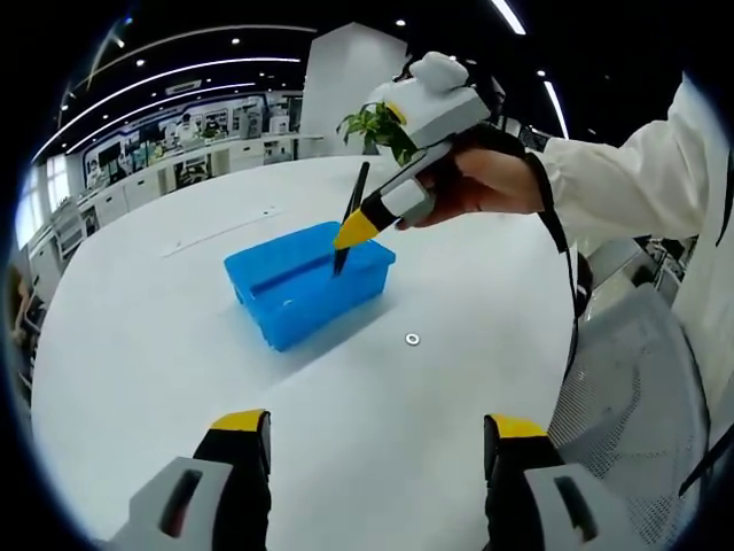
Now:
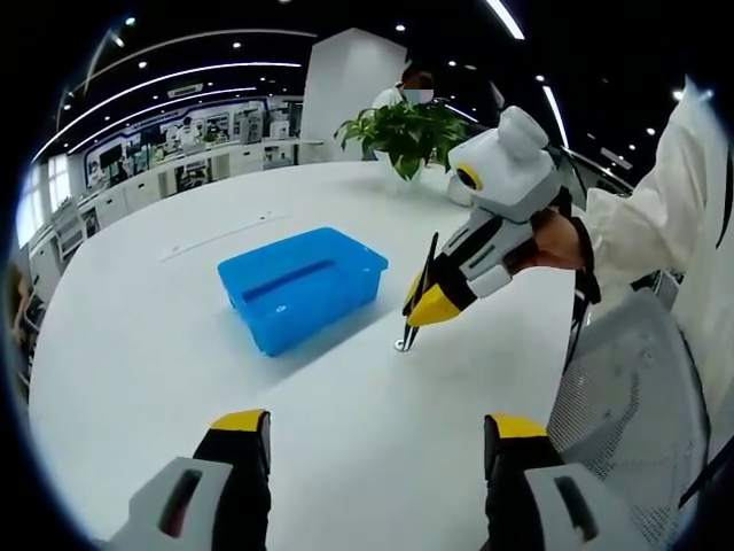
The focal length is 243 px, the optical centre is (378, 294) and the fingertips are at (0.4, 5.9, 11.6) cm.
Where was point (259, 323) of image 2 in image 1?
[268, 317]
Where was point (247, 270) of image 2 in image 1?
[254, 264]
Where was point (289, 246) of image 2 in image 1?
[296, 240]
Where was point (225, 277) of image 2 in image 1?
[232, 271]
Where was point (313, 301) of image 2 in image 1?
[321, 295]
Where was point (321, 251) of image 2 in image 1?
[328, 245]
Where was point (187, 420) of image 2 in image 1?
[191, 419]
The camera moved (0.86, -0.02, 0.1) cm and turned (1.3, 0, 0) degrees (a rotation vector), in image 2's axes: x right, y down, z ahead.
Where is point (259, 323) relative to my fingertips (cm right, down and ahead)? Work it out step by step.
Same point in image 1: (268, 317)
Lens distortion: too large to triangulate
Estimated depth ≈ 18.4 cm
Right of the camera ≈ -9.9 cm
Down from the camera ≈ 2.4 cm
From the fingertips = (right, down, depth) - fingertips = (-9.9, 2.4, 18.4) - (0.4, 5.9, 11.6) = (-10.3, -3.5, 6.8) cm
Would the fingertips close on that exact spot? no
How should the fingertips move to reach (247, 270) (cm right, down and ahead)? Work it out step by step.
Same point in image 1: (254, 264)
Lens distortion: too large to triangulate
Estimated depth ≈ 25.9 cm
Right of the camera ≈ -15.7 cm
Down from the camera ≈ -2.8 cm
From the fingertips = (right, down, depth) - fingertips = (-15.7, -2.8, 25.9) - (0.4, 5.9, 11.6) = (-16.1, -8.7, 14.3) cm
Would the fingertips close on that exact spot? no
